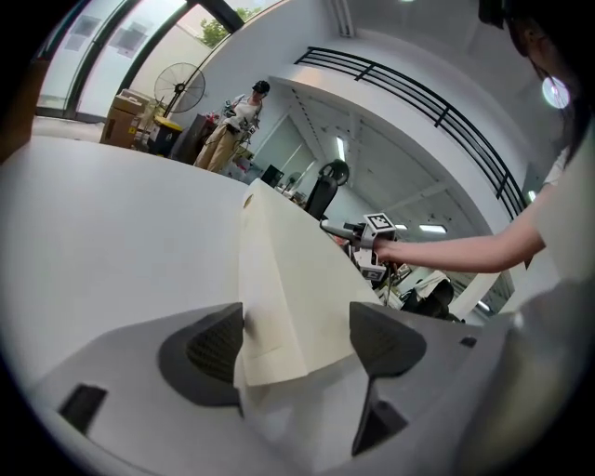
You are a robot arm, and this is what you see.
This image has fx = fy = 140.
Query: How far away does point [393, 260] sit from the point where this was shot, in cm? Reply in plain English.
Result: Looking through the camera, point [393, 260] is about 29.6 cm away.
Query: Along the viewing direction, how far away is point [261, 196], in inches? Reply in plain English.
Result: From the lens, point [261, 196] is about 8.0 in away.
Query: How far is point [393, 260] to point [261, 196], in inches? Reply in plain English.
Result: The distance of point [393, 260] from point [261, 196] is about 12.7 in.
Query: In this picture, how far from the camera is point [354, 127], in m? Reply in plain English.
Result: Point [354, 127] is at a depth of 2.187 m.
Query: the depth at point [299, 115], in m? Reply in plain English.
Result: The distance from the camera to point [299, 115] is 3.310 m.
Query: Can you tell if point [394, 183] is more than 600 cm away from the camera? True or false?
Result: False
